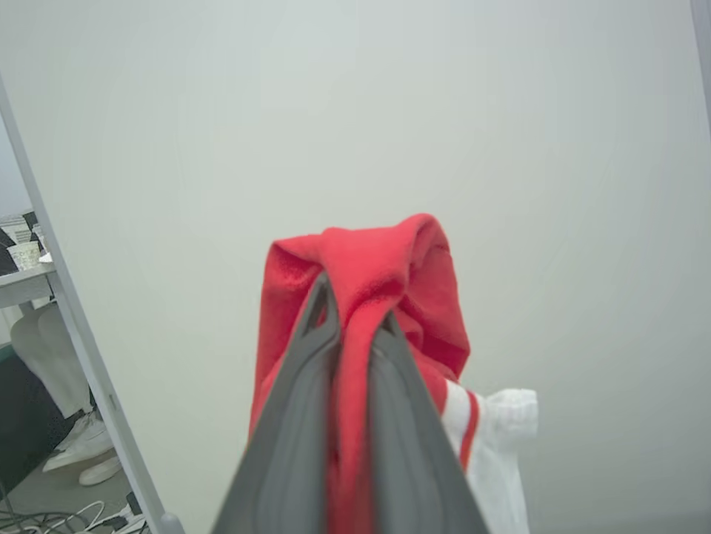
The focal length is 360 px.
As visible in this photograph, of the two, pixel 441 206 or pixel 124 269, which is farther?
pixel 124 269

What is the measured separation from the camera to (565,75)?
17.17 inches

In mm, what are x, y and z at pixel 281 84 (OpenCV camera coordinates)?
(-101, -252, 493)

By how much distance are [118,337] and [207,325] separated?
0.578 ft

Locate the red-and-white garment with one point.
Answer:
[401,256]

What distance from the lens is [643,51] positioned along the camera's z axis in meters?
0.416

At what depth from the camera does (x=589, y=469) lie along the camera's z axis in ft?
1.759

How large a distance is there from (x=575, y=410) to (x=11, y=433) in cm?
186.7

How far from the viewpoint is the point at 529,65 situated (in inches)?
17.35

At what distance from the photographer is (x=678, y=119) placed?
42.4 centimetres

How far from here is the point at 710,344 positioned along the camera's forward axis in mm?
472

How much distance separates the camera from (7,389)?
137.8 cm

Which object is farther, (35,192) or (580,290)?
(35,192)

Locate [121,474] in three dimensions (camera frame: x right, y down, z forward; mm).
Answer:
(-792, 703, 1222)

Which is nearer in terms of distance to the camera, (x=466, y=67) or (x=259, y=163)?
(x=466, y=67)

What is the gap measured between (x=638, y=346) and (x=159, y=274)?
71.2 cm

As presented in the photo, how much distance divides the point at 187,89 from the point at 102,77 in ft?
0.473

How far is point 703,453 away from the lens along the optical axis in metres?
0.504
